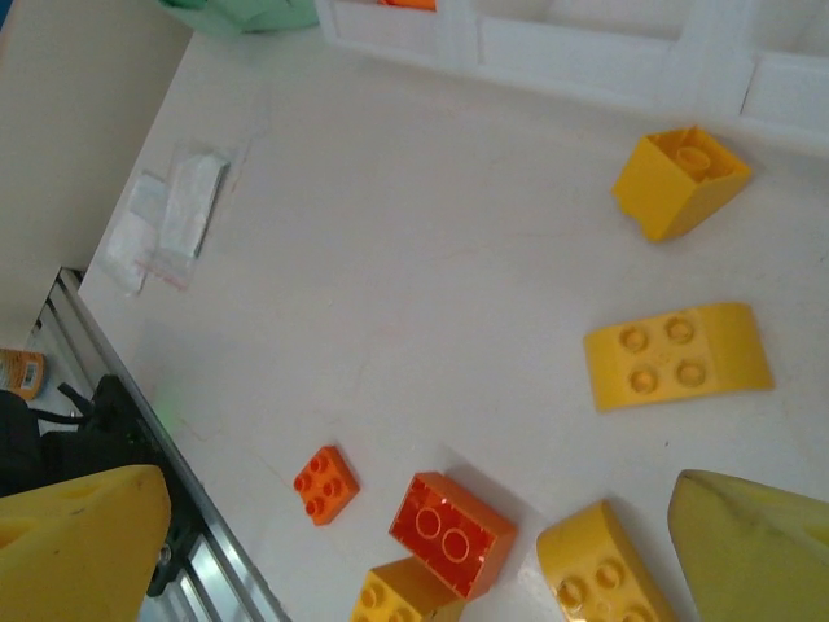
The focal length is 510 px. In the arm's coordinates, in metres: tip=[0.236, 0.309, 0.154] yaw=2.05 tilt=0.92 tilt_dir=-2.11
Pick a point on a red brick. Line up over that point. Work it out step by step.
Red brick: pixel (454, 529)
Where the gripper would land: (614, 473)
Offset right in the image ≈ -0.064 m
Offset up in the image ≈ -0.023 m
Image right, in the arm's axes = (cos(yaw), sin(yaw)) = (cos(2.05), sin(2.05)) = (-0.461, 0.887)
Image up, in the arm's axes = (-sin(yaw), cos(yaw)) = (-0.887, -0.461)
Move = offset right · image right + offset up · image up = -0.064 · (-0.461, 0.887) + (-0.023) · (-0.887, -0.461) = (0.050, -0.046) m
New position = tip + move = (0.236, 0.309) + (0.050, -0.046) = (0.286, 0.263) m
Length of the move = √(0.050² + (-0.046)²) = 0.068 m
Lined up before moving (within 0.02 m)? 0.068 ≥ 0.02, so no
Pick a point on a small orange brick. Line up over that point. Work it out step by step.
Small orange brick: pixel (325, 483)
Where the gripper would land: (614, 473)
Offset right in the image ≈ -0.150 m
Offset up in the image ≈ -0.009 m
Image right, in the arm's axes = (cos(yaw), sin(yaw)) = (cos(2.05), sin(2.05)) = (-0.461, 0.887)
Image up, in the arm's axes = (-sin(yaw), cos(yaw)) = (-0.887, -0.461)
Move = offset right · image right + offset up · image up = -0.150 · (-0.461, 0.887) + (-0.009) · (-0.887, -0.461) = (0.077, -0.129) m
New position = tip + move = (0.236, 0.309) + (0.077, -0.129) = (0.313, 0.180) m
Length of the move = √(0.077² + (-0.129)²) = 0.150 m
Lined up before moving (within 0.02 m)? 0.150 ≥ 0.02, so no
